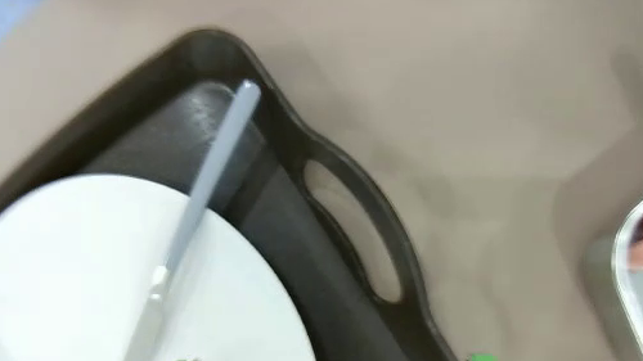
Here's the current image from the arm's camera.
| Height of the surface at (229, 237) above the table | 27 mm |
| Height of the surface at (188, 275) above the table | 20 mm |
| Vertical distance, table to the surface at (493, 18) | 0 mm |
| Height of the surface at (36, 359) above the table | 16 mm |
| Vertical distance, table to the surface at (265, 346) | 24 mm |
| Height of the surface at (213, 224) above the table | 27 mm |
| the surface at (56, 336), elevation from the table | 17 mm |
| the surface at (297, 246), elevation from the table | 0 mm |
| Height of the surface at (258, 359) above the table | 23 mm |
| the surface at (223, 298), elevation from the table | 23 mm |
